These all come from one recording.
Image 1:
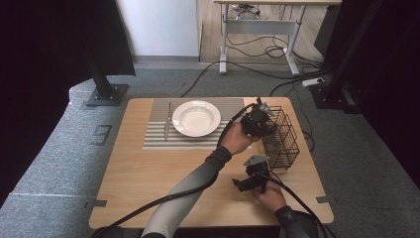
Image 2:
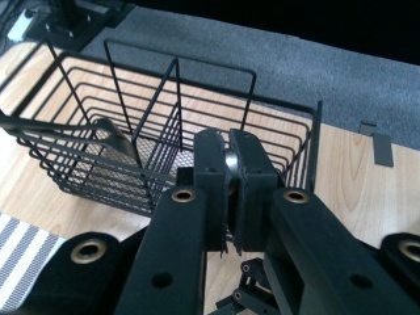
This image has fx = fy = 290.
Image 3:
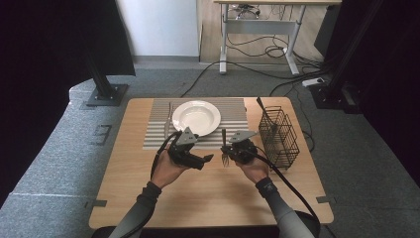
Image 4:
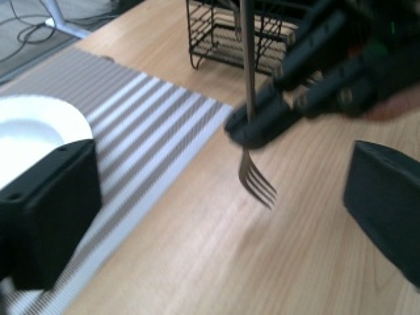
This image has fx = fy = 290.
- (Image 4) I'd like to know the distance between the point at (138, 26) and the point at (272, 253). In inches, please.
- My estimate is 17.0 inches.
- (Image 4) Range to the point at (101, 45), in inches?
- Close to 17.9 inches.
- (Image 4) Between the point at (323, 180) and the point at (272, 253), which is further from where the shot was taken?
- The point at (323, 180) lies farther out.
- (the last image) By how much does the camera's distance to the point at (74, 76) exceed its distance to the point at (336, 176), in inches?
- 4.7 inches, approximately.
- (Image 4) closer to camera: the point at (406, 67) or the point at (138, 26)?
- The point at (406, 67) is the nearer one.
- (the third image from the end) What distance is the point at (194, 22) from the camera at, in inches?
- About 56.0 inches from the camera.
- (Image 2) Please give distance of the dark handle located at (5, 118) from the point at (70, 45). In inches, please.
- Estimated: 52.2 inches.
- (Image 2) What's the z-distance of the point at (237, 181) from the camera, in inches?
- 3.7 inches or so.
